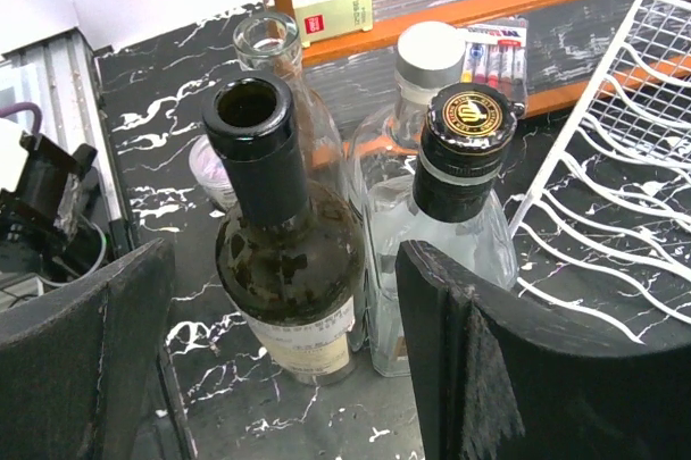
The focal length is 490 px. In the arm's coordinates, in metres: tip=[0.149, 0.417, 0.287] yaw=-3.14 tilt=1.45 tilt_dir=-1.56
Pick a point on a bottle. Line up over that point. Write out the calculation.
Bottle: pixel (289, 250)
Spot straight below the gripper: (338, 408)
Gap right in the picture ~ -0.008 m
Gap up in the picture ~ 0.028 m
Picture right, in the arm's axes = (cos(yaw), sin(yaw)) = (cos(-3.14), sin(-3.14)) = (-1.000, -0.002)
Picture up, in the arm's axes = (-sin(yaw), cos(yaw)) = (0.002, -1.000)
Move = gap right * picture right + gap up * picture up = -0.008 * (-1.000, -0.002) + 0.028 * (0.002, -1.000) = (0.008, -0.028) m
New position = tip + move = (0.149, 0.417) + (0.008, -0.028) = (0.157, 0.389) m
Length of the move = sqrt(0.008**2 + (-0.028)**2) = 0.029 m
Lined up to begin with (within 0.02 m)? 0.029 >= 0.02, so no
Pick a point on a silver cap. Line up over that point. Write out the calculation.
Silver cap: pixel (430, 50)
Spot straight below the gripper: (338, 408)
Gap right in the picture ~ 0.063 m
Gap up in the picture ~ 0.119 m
Picture right, in the arm's axes = (cos(yaw), sin(yaw)) = (cos(-3.14), sin(-3.14)) = (-1.000, -0.002)
Picture up, in the arm's axes = (-sin(yaw), cos(yaw)) = (0.002, -1.000)
Move = gap right * picture right + gap up * picture up = 0.063 * (-1.000, -0.002) + 0.119 * (0.002, -1.000) = (-0.063, -0.119) m
New position = tip + move = (0.149, 0.417) + (-0.063, -0.119) = (0.086, 0.298) m
Length of the move = sqrt((-0.063)**2 + (-0.119)**2) = 0.135 m
Lined up to begin with (within 0.02 m)? 0.135 >= 0.02, so no
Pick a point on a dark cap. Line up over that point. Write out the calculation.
Dark cap: pixel (469, 118)
Spot straight below the gripper: (338, 408)
Gap right in the picture ~ 0.060 m
Gap up in the picture ~ 0.038 m
Picture right, in the arm's axes = (cos(yaw), sin(yaw)) = (cos(-3.14), sin(-3.14)) = (-1.000, -0.002)
Picture up, in the arm's axes = (-sin(yaw), cos(yaw)) = (0.002, -1.000)
Move = gap right * picture right + gap up * picture up = 0.060 * (-1.000, -0.002) + 0.038 * (0.002, -1.000) = (-0.060, -0.038) m
New position = tip + move = (0.149, 0.417) + (-0.060, -0.038) = (0.089, 0.379) m
Length of the move = sqrt((-0.060)**2 + (-0.038)**2) = 0.071 m
Lined up to begin with (within 0.02 m)? 0.071 >= 0.02, so no
